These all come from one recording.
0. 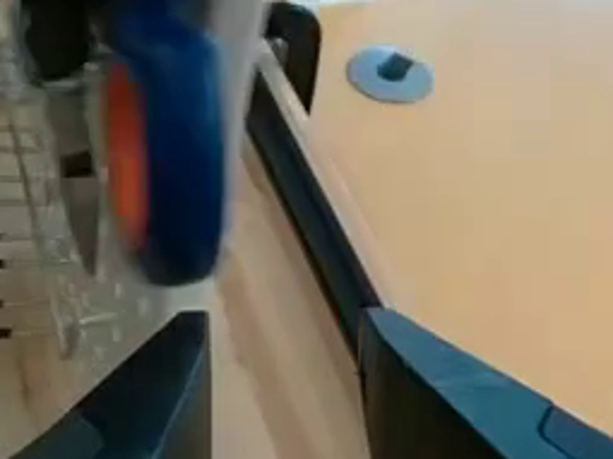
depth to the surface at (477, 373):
9 centimeters.
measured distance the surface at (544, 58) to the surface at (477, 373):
64 centimeters.
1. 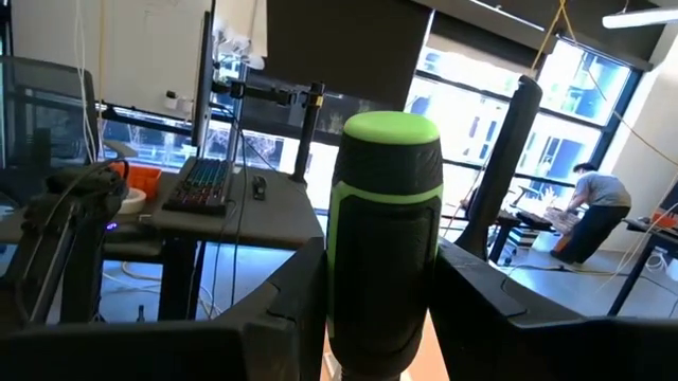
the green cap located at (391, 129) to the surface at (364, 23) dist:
346 centimeters.
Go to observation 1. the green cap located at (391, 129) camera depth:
8 centimeters.
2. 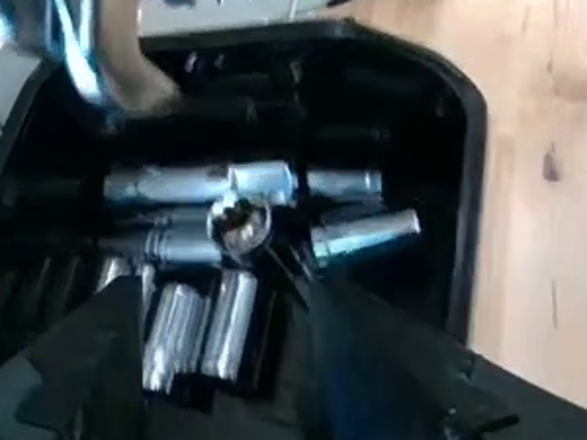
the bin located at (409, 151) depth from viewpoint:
16 centimeters.
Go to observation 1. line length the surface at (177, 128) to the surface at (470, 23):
293 centimeters.
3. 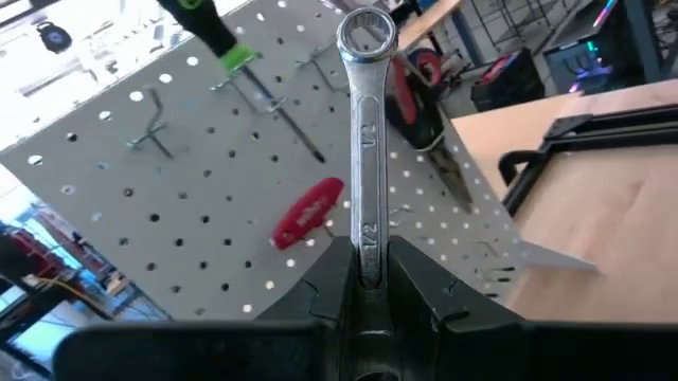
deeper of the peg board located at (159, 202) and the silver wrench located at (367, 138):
The peg board.
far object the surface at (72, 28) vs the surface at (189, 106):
The surface at (72, 28).
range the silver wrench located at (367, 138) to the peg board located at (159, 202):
21 centimeters.
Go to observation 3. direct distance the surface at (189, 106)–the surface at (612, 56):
199 centimeters.
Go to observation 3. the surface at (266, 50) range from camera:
30 centimeters.
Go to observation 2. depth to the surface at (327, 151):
17 centimeters.
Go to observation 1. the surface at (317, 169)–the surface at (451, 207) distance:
155 centimeters.
